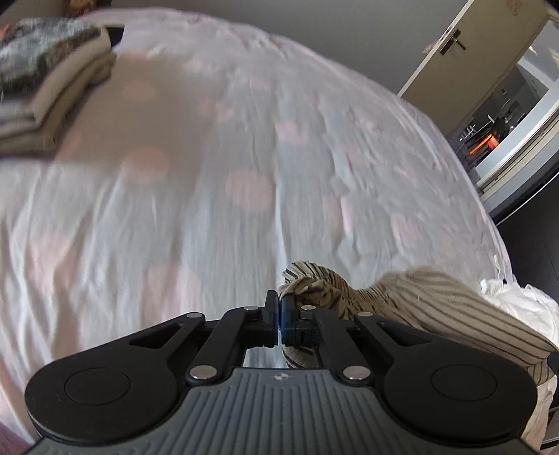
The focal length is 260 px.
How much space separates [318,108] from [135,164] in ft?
1.45

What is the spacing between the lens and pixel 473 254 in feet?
1.74

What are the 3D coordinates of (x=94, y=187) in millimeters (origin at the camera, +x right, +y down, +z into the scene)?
(-228, -51, 261)

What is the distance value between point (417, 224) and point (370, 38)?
1560 millimetres

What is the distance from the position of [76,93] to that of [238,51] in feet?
1.63

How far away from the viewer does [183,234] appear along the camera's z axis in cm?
28.3

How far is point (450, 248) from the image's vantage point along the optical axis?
49.2cm

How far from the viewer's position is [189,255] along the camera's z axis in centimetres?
27.4

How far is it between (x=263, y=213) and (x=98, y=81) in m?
0.40

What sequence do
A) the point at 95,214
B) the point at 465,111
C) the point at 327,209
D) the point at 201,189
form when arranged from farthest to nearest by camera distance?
the point at 465,111
the point at 327,209
the point at 201,189
the point at 95,214

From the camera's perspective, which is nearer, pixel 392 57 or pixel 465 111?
pixel 392 57

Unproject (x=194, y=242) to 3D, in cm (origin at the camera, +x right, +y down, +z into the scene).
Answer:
(-9.6, 1.6, 28.4)

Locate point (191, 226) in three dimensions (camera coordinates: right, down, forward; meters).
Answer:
(-0.102, -0.001, 0.293)

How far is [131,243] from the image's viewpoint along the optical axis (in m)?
0.25

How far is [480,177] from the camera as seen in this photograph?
236.1cm

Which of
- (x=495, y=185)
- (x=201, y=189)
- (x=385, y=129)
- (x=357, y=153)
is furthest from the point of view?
(x=495, y=185)

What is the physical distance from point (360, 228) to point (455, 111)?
2.03 m

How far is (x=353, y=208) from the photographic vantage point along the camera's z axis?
421mm

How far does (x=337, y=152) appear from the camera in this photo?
49.4 cm

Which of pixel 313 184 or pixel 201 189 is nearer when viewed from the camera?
pixel 201 189

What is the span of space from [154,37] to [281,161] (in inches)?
21.61

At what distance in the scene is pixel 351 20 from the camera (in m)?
1.25

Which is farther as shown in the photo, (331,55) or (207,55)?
(331,55)
